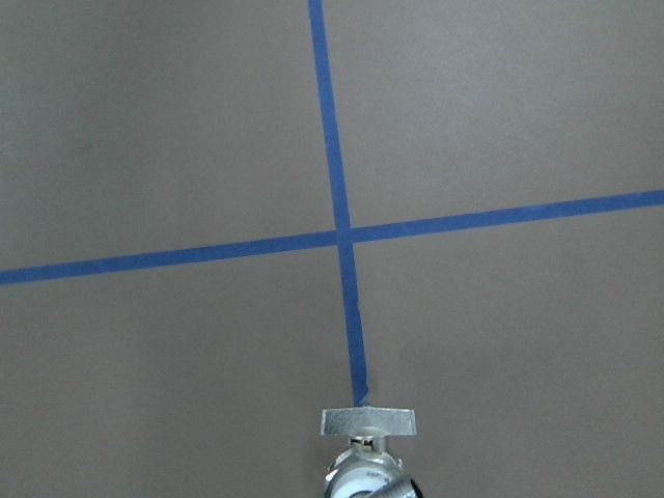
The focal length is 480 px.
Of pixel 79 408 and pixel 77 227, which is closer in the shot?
pixel 79 408

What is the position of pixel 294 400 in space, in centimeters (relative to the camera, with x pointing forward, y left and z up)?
(29.8, 2.4, -9.6)

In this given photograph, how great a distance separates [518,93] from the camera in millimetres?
327

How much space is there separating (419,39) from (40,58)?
0.923ft

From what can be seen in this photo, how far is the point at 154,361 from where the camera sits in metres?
0.309

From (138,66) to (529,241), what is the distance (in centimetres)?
30.1

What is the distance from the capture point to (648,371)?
0.288m

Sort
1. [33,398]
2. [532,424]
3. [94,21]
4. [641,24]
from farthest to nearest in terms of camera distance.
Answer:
[94,21] > [641,24] > [33,398] > [532,424]

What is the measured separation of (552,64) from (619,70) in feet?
0.148

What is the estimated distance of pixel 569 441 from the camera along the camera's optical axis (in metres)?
0.284

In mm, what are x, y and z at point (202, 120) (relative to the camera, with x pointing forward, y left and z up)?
(339, 92, 90)

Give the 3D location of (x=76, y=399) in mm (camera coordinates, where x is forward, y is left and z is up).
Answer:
(308, 165, -98)

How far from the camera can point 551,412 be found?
28.7 cm

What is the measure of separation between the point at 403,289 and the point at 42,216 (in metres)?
0.254

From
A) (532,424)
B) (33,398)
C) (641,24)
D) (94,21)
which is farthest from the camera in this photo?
(94,21)

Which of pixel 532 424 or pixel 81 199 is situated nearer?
pixel 532 424

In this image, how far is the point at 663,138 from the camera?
315mm

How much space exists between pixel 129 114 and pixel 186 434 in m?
0.224

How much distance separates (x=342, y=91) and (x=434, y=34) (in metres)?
0.077

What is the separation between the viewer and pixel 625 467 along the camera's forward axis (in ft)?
0.915

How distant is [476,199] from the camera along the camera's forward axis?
1.034 ft

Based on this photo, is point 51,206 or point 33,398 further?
point 51,206

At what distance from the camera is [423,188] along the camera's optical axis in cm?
31.9
